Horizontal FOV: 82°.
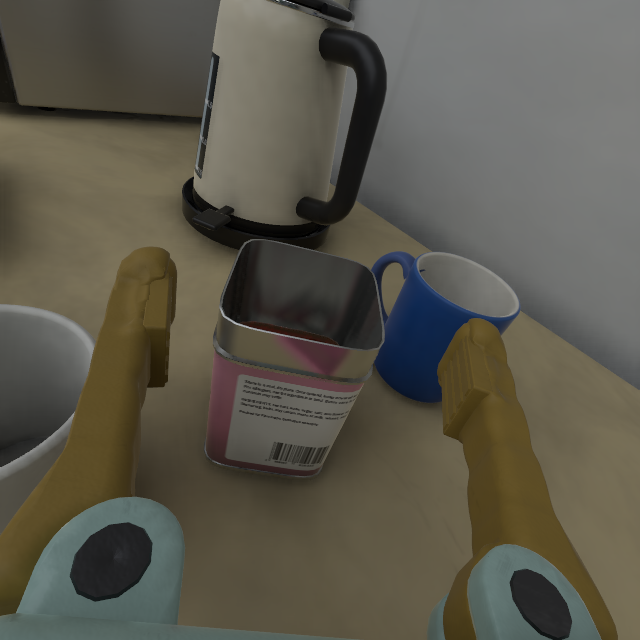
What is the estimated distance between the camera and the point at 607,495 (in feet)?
0.884

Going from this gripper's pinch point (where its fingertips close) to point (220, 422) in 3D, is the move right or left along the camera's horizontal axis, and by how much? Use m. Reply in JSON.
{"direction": "left", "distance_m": 0.051}

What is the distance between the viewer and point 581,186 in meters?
0.397

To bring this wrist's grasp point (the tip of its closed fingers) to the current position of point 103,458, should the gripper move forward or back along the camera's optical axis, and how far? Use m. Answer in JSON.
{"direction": "back", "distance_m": 0.074}

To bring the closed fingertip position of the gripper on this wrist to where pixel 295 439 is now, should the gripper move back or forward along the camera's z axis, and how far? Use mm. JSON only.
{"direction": "forward", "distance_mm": 56}

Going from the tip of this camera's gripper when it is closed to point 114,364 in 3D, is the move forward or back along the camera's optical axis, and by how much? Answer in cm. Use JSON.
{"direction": "back", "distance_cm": 5.5}

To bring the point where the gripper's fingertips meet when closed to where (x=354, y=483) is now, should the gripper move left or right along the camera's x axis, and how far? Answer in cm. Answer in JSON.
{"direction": "right", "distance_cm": 2.2}

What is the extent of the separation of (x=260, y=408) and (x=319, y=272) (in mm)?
83

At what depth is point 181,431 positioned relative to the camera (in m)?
0.224

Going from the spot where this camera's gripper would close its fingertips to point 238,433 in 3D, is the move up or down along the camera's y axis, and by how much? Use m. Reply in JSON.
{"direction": "down", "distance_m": 0.060}

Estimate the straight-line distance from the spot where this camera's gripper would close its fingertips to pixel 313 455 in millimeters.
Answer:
102

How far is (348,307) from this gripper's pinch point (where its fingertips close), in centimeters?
8.9

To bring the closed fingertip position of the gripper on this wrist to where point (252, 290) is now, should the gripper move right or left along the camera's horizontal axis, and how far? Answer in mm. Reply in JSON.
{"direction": "left", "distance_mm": 40}

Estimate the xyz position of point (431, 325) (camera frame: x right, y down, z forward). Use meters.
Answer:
(0.075, 0.004, 0.246)

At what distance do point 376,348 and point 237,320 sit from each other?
106 mm

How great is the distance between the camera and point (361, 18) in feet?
1.735

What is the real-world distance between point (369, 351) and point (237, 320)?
105 mm

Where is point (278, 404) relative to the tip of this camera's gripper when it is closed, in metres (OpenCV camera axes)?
(-0.019, 0.041, 0.038)

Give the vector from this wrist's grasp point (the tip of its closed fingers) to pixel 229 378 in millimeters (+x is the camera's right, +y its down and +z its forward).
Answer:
(-40, 27, 28)

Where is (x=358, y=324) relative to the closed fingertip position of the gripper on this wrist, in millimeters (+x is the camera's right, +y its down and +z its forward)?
(23, 4, 74)
